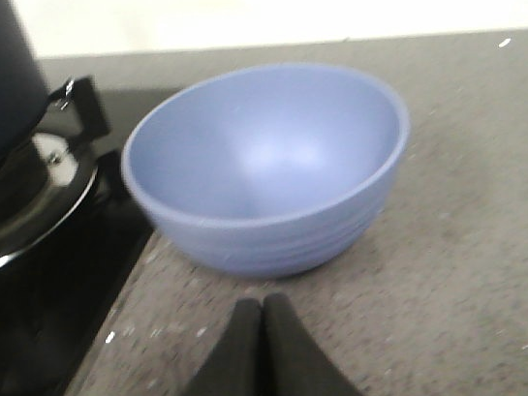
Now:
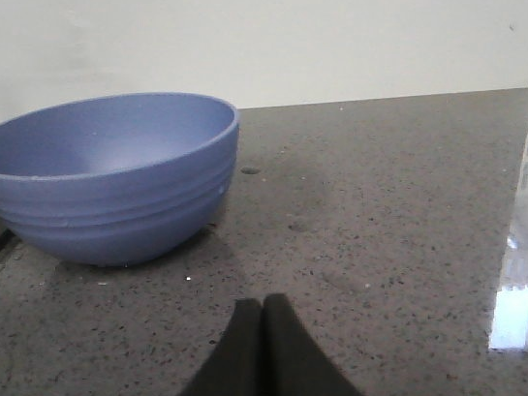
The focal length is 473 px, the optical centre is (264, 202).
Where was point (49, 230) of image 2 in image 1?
[208, 259]
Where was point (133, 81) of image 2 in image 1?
[259, 7]
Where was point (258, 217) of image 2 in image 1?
[407, 216]
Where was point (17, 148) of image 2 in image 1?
[165, 142]
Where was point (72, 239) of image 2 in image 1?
[228, 269]
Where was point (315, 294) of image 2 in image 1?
[478, 341]
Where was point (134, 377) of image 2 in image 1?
out of view
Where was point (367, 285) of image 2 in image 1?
out of view
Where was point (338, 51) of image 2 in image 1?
out of view
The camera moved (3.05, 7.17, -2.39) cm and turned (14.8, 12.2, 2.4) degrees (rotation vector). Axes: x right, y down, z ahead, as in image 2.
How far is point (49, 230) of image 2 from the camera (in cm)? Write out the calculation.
Same point in image 1: (208, 259)
Lens distortion: small
Corrected for the turn = (208, 259) rotated by (-14.8, -12.2, -2.4) degrees = (99, 402)
Parallax in y = 402 - 230 = 172 px
Pixels from centre = 402 - 202 = 200 px
Depth = (focal length * move down - pixels from centre * move ahead) / parallax = (473 * 7.17 - 200 * (-2.39)) / 172 = (3391.41 - (-478)) / 172 = 3869.41 / 172 = 22.5 cm
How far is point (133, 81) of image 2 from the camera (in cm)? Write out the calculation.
Same point in image 1: (259, 7)
Lens distortion: small
Corrected for the turn = (259, 7) rotated by (-14.8, -12.2, -2.4) degrees = (154, 138)
Parallax in y = 138 - 81 = 57 px
Pixels from centre = 138 - 202 = -64 px
Depth = (focal length * move down - pixels from centre * move ahead) / parallax = (473 * 7.17 - (-64) * (-2.39)) / 57 = (3391.41 - 152.96) / 57 = 3238.45 / 57 = 56.8 cm
